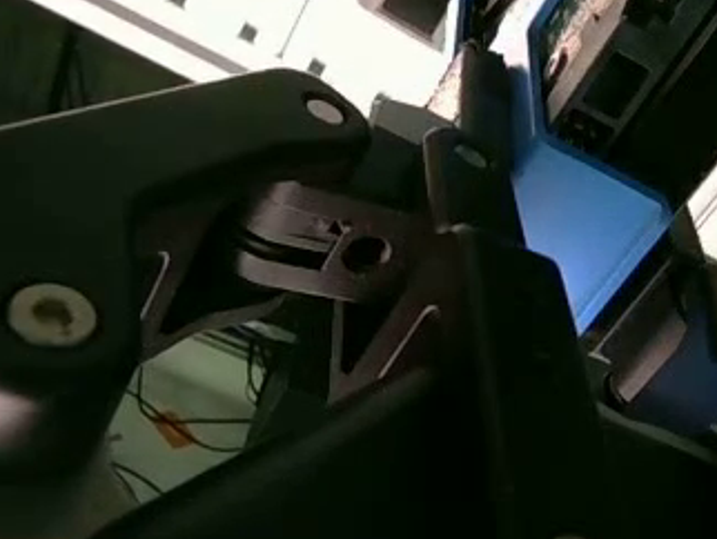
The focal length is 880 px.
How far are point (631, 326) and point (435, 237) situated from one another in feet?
0.148

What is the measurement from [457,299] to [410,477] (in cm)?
2.1

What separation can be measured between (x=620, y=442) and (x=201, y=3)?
434 mm

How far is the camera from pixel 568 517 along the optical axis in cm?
7.0

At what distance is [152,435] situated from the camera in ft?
5.440

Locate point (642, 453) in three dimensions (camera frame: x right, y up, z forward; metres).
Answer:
(0.029, -0.019, 0.087)

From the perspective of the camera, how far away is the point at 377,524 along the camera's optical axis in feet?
0.232

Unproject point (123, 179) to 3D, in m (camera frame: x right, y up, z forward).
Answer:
(-0.022, 0.009, 0.088)

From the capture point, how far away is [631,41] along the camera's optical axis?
0.117m

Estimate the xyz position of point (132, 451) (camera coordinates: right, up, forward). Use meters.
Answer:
(-0.399, -0.324, 1.689)

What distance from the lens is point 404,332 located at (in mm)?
100

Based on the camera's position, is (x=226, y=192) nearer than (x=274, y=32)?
Yes

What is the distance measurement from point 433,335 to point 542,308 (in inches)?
0.46

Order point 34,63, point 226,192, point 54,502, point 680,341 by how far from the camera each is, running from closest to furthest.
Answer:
point 54,502
point 226,192
point 680,341
point 34,63

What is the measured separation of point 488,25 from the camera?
0.202 meters

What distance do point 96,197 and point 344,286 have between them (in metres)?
0.035

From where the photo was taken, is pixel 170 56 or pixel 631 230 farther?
pixel 170 56

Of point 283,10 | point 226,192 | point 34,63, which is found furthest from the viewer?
point 34,63

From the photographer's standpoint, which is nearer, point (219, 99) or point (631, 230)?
point (219, 99)

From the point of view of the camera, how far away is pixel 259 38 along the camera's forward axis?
19.00 inches

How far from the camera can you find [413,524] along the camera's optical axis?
0.236ft

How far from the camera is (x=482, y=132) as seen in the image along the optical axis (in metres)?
0.129

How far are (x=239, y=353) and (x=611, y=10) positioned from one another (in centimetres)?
141.6
